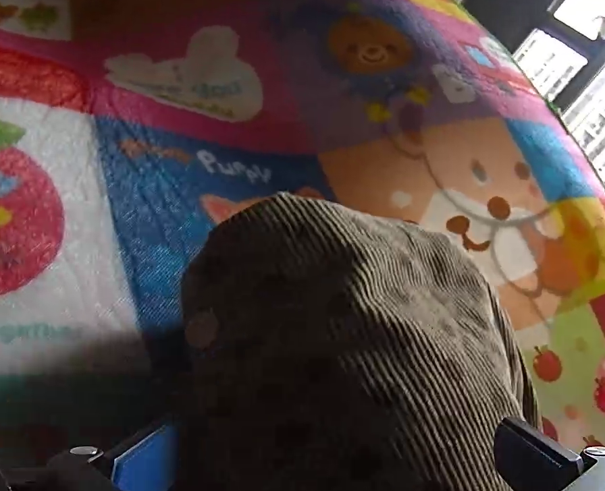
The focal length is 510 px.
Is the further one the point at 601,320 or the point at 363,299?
the point at 601,320

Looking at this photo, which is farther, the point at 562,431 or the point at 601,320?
the point at 601,320

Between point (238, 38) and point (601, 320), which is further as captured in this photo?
point (238, 38)

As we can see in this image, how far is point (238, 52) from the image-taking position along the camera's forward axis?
455 millimetres

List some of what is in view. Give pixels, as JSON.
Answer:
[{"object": "garment", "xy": [338, 366]}]

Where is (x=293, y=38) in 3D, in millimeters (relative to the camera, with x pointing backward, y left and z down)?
(-461, 11, -200)

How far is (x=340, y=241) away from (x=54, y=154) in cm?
18.8

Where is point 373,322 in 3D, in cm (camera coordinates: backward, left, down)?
(-14.8, -2.1, 2.3)

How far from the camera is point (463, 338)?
17.1cm

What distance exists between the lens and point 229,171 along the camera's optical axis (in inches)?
13.84

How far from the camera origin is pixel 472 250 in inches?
15.74

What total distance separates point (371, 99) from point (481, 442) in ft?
1.192

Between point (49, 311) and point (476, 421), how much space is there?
0.548 ft

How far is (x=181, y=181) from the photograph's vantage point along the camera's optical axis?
0.310m

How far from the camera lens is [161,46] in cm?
45.1

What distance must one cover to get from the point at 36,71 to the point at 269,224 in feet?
0.843

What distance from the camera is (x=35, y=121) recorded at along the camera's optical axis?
27.1 centimetres

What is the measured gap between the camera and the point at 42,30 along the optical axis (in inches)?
16.92
